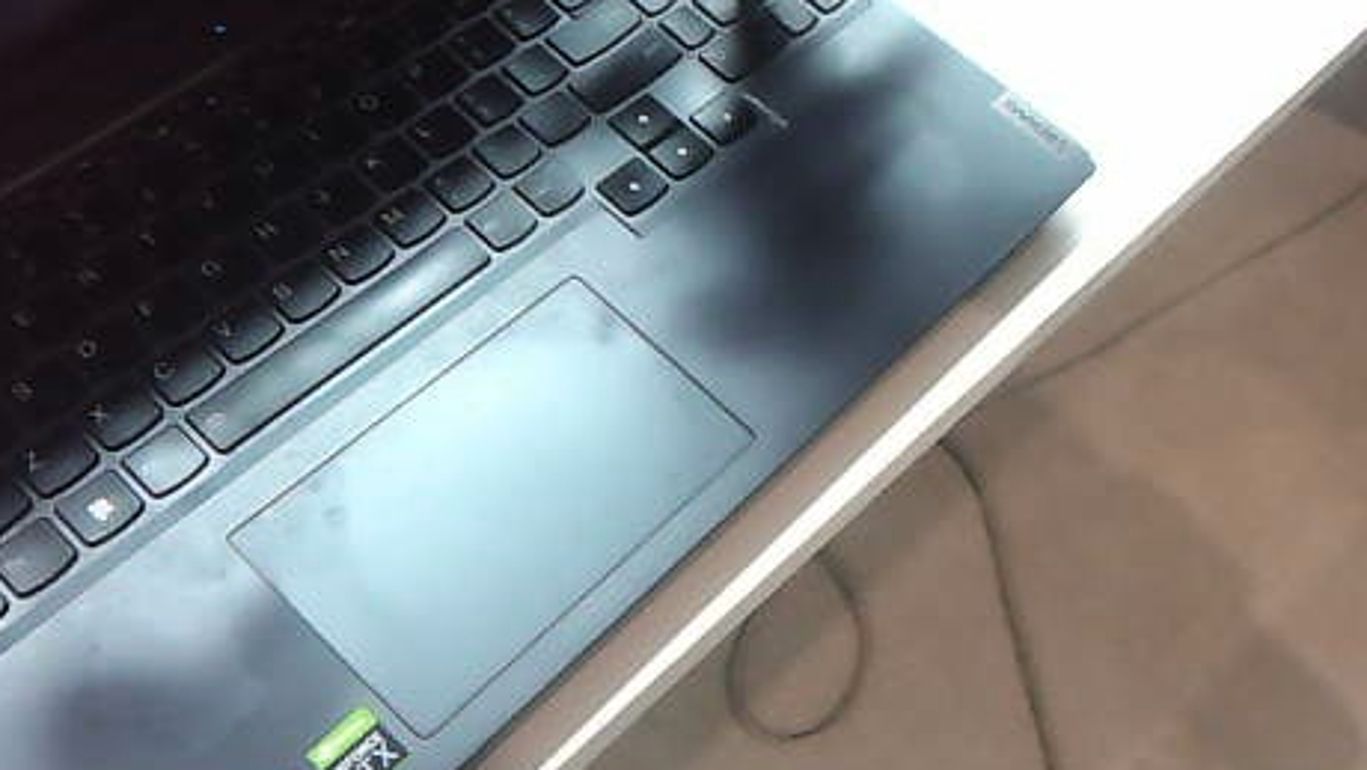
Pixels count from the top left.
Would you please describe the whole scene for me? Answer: A dark laptop with black keys sits at an angle near the edge of a white surface, and bright light reflects off its palm rest. A green and black sticker is on the laptop near the bottom of the view. Beyond the edge, a thin dark cable curves and loops over a brownish floor.
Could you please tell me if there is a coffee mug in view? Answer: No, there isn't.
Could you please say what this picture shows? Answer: It shows an open laptop resting on a white surface, with a brownish floor and a thin dark cable below.
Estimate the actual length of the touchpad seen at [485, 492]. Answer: 11.8 centimetres
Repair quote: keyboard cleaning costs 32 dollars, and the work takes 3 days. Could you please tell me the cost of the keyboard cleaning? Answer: 32 dollars
